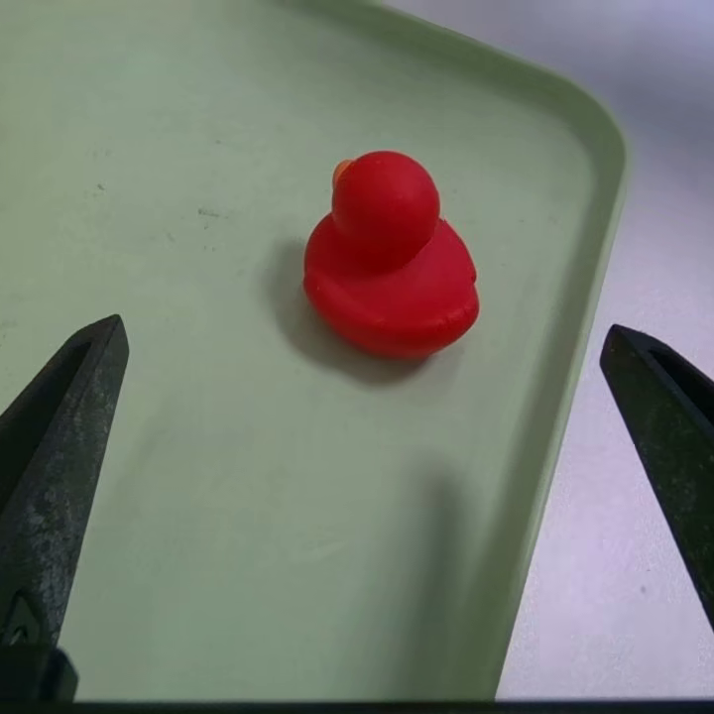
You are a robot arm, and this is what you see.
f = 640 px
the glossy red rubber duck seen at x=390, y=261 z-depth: 15.8 cm
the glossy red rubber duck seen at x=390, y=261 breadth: 4.3 cm
